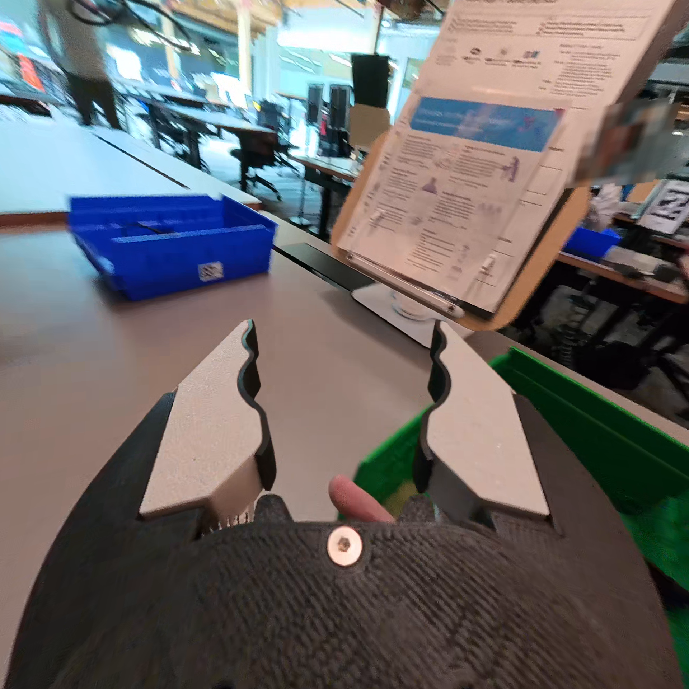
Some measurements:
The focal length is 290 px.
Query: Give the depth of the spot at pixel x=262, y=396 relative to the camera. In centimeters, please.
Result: Depth: 36.4 cm.
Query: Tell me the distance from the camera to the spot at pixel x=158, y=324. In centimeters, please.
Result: Somewhere near 43.1 cm.
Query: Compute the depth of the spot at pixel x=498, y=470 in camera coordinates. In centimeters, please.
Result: Estimated at 6.6 cm.
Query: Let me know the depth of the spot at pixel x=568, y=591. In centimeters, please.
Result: Estimated at 4.8 cm.
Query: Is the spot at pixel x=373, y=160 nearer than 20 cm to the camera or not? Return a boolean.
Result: false
